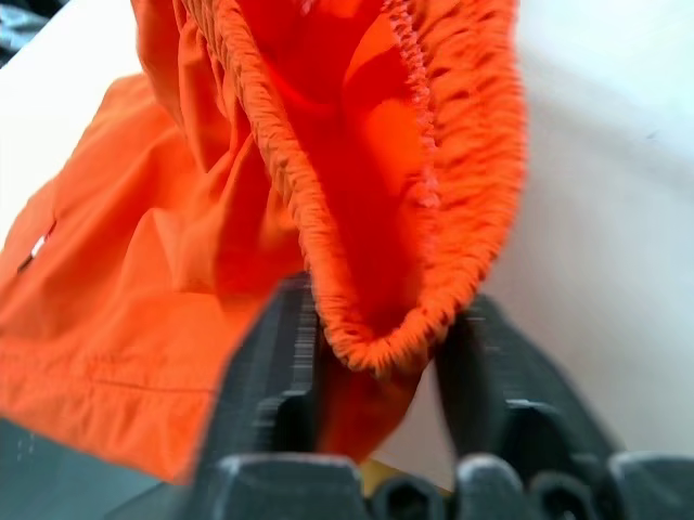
Question: What's the distance from my viewpoint to the gathered waistband near (369, 347) (meters)?
Answer: 0.064 m

Question: What's the distance from my viewpoint to the spot at (181, 163) (meters)?
Answer: 0.199 m

Question: What's the distance from my viewpoint to the spot at (91, 398) (meters)?
Answer: 0.149 m

Question: What's the distance from my viewpoint to the spot at (47, 424) (meters)?
Answer: 0.150 m

